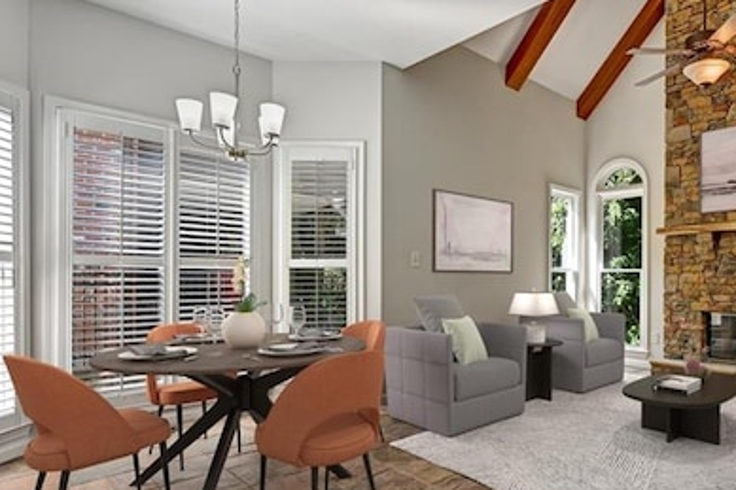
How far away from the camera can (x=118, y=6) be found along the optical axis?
4.27 m

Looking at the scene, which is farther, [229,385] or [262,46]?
[262,46]

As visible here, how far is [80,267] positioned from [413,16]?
10.0 ft

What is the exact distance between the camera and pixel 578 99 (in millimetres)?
6707

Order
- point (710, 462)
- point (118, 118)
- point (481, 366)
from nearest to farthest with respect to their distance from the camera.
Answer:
1. point (710, 462)
2. point (481, 366)
3. point (118, 118)

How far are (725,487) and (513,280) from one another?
3.70 m

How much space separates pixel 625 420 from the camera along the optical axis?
346cm

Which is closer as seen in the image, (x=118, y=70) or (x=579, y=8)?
(x=118, y=70)

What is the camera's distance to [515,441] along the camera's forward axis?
3.20m

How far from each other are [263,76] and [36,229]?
224 cm

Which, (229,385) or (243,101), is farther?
(243,101)

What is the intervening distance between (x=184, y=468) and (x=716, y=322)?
5338mm

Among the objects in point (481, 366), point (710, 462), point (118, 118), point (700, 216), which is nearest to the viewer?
point (710, 462)

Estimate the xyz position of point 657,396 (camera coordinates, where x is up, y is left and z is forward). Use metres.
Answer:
(-0.98, -1.88, 2.94)

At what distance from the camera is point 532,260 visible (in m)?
6.09

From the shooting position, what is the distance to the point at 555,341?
14.5ft

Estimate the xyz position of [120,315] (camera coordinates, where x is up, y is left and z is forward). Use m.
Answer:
(-0.55, 1.81, 4.21)

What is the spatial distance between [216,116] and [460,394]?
2306 millimetres

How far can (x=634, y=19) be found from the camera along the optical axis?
5.99 m

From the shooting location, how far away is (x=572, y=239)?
21.8 ft

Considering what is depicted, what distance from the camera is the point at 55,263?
399 cm

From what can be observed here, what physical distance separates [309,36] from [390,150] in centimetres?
115

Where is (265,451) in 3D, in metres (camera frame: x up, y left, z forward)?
(-0.88, 0.41, 2.20)
